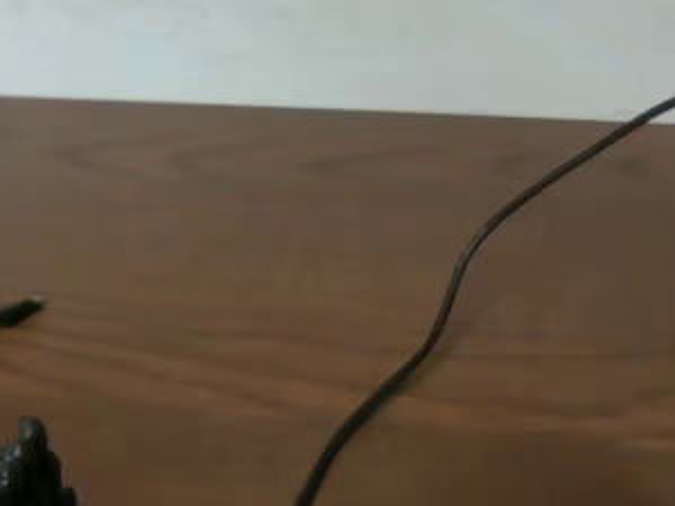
How far away from the viewer does the spot at (441, 290) sit, in inches? Round it.
16
How far away from the viewer does the spot at (23, 376) sit, in inches? Round it.
15
How far away from the viewer does the spot at (37, 28) sit, in inches? Round it.
25
How far away from the viewer does the spot at (545, 480) sit, in inches? Round it.
12
How far away from the viewer does the spot at (224, 432) sit, in inches? Round it.
13
How far away from the viewer does the spot at (662, 491) sit, in inches? Round it.
11
Please tell me the depth of the spot at (32, 486) as seen from the camera. (in inches) Round it.
4
Distance of the spot at (37, 28) relative to the spot at (545, 480), in inches? Round it.
22
